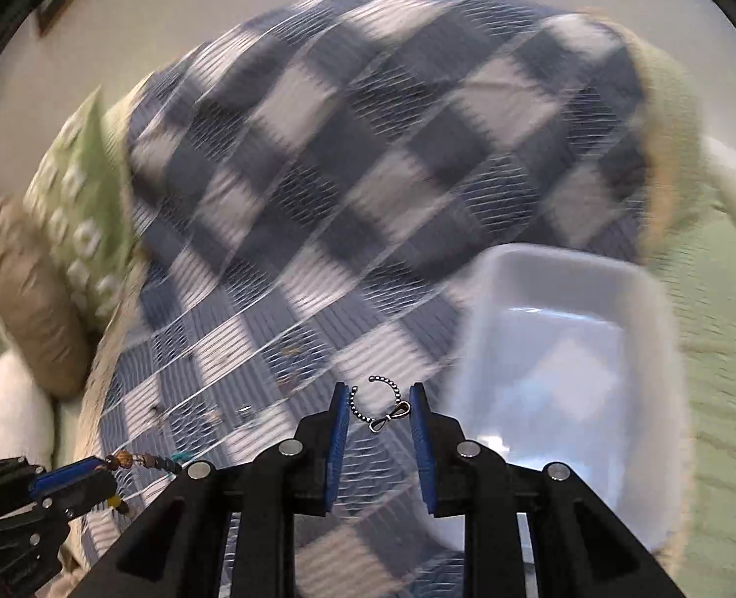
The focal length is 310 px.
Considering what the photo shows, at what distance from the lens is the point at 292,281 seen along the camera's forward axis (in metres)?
0.407

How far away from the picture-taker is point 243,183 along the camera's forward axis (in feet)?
1.084

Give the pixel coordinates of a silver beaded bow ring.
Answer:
[380, 404]

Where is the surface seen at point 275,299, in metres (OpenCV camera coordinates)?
(-0.126, 0.000, 0.403)

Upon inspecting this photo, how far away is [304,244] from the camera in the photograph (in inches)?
14.57

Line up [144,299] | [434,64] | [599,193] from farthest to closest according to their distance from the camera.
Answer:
[144,299], [599,193], [434,64]

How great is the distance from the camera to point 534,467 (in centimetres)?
20.9

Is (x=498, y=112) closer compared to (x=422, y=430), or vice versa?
(x=422, y=430)

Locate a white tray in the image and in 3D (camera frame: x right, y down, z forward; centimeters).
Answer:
(567, 358), at (20.6, 6.0, 26.2)

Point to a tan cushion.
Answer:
(31,309)

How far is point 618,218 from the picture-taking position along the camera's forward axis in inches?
9.69

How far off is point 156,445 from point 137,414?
0.073 metres

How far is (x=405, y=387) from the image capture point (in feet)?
0.957

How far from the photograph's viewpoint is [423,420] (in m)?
0.090

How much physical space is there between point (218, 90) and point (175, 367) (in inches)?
14.63

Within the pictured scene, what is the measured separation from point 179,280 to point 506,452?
50.6 centimetres

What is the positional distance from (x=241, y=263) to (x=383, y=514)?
0.359 metres

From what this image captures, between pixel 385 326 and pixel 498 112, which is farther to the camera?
pixel 385 326

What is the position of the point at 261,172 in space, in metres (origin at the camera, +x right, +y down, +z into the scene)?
(-0.124, -0.148, 0.318)

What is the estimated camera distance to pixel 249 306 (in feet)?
1.334
